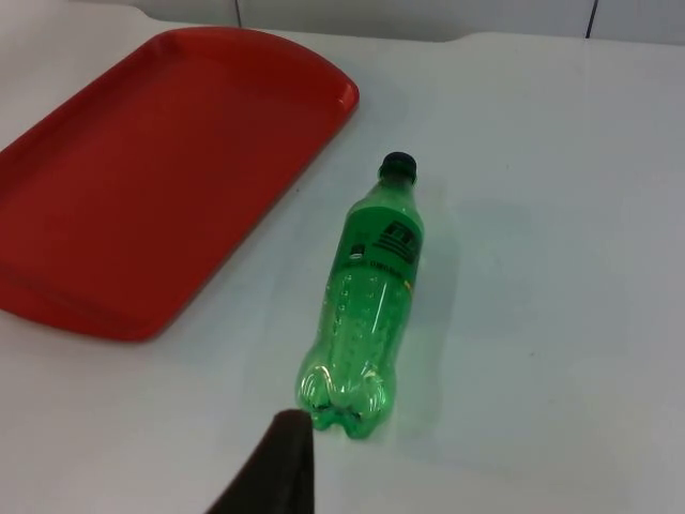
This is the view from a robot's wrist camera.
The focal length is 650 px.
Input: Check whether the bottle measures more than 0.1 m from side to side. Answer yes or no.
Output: no
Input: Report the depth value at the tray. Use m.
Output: 0.586 m
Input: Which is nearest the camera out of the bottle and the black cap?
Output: the bottle
